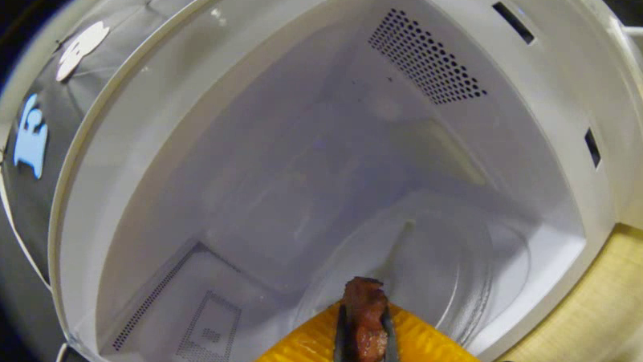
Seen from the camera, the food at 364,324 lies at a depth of 3.8in.
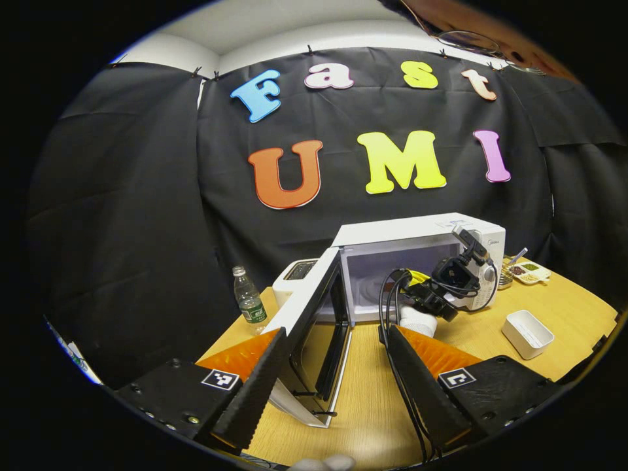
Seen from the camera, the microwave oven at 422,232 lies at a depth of 15.6in.
